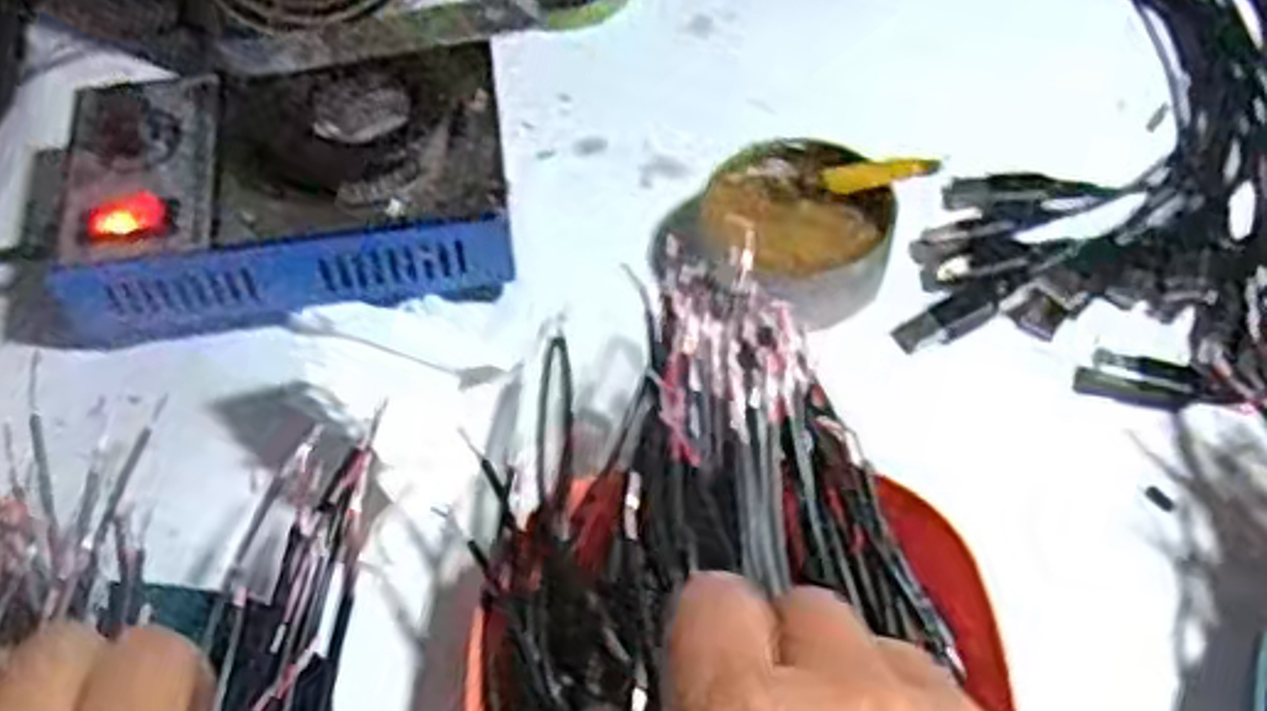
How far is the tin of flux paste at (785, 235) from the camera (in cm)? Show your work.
Edges: (696, 223), (896, 223)
Real size ≈ 6.7 cm
Apparent size = 896 - 696 = 200 px
Focal length ≈ 1390 px
Depth = focal length × real size / apparent size = 1390 × 6.7 / 200 = 46.6 cm
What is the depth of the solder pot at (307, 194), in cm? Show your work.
Edges: (54, 220), (504, 173)
Real size ≈ 15.2 cm
Apparent size = √((504 - 54)² + (220 - 173)²) = 452 px
Depth = focal length × real size / apparent size = 1390 × 15.2 / 452 = 46.7 cm
